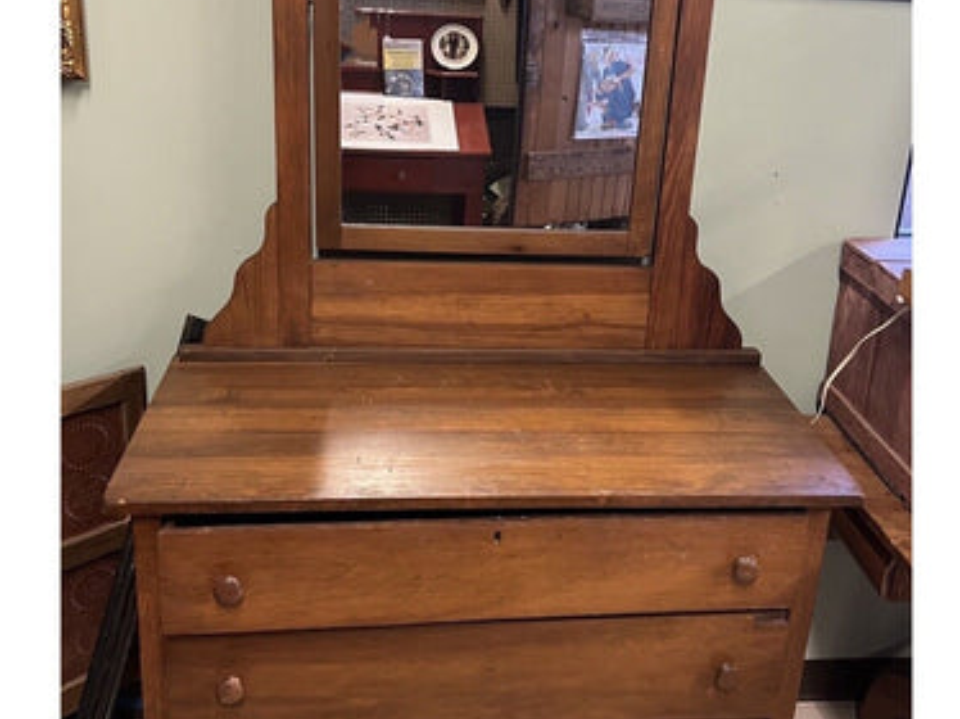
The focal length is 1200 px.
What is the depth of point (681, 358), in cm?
195.3
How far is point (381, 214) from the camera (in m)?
1.863
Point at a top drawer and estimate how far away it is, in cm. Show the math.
Pixel: (473, 568)
Endpoints: (160, 579), (807, 558)
Span in pixels = sqrt((807 - 160)^2 + (579 - 558)^2) = 647 px
True span ≈ 88.1 cm
Depth = focal length * true span / span in pixels = 1200 * 88.1 / 647 = 163.4 cm
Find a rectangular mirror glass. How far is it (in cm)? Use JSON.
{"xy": [494, 39], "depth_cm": 178.5}
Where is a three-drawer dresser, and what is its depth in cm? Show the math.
Pixel: (471, 609)
Endpoints: (142, 635), (814, 579)
Span in pixels = sqrt((814 - 142)^2 + (635 - 579)^2) = 674 px
True span ≈ 95.9 cm
Depth = focal length * true span / span in pixels = 1200 * 95.9 / 674 = 170.7 cm
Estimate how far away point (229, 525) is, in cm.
158.8
